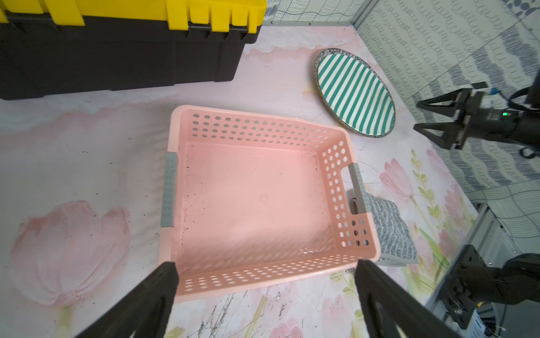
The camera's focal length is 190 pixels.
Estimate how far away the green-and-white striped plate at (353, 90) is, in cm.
49.2
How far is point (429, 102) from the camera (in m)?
0.433
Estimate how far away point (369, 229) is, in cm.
29.4
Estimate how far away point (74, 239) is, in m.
0.229
